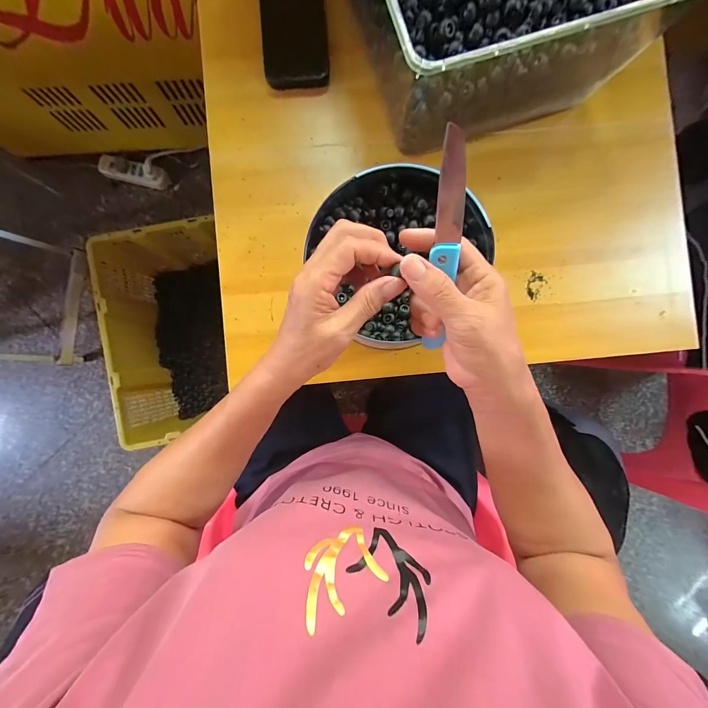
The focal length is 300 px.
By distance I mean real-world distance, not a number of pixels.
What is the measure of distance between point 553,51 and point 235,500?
67.1 centimetres

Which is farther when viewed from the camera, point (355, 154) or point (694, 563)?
point (694, 563)

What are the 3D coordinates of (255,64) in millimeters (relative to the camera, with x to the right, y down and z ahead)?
(-125, -367, 385)

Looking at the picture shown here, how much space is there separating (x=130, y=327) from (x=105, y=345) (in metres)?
0.09

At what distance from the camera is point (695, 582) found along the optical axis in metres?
0.91

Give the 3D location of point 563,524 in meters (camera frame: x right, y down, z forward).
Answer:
(0.189, 0.154, 0.275)

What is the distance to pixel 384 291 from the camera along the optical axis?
23.1 cm

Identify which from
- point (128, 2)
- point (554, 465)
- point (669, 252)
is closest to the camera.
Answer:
point (554, 465)

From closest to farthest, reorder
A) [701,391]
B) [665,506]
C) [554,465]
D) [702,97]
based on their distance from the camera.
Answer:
[554,465]
[701,391]
[702,97]
[665,506]

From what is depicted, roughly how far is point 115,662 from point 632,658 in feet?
0.97

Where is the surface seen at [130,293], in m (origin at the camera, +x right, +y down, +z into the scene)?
(-0.552, -0.150, 0.752)

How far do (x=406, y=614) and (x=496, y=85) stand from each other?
44.7 centimetres

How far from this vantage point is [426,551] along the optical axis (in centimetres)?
21.8

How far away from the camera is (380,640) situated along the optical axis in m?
0.17

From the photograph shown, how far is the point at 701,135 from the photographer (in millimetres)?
654

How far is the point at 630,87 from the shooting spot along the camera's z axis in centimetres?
41.0

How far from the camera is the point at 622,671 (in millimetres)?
179

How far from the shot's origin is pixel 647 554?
2.913 feet

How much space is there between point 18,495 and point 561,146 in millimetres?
1482

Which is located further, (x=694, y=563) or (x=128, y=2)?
(x=694, y=563)

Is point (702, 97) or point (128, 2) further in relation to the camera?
point (702, 97)

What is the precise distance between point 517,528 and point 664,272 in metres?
0.37

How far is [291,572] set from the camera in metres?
0.20
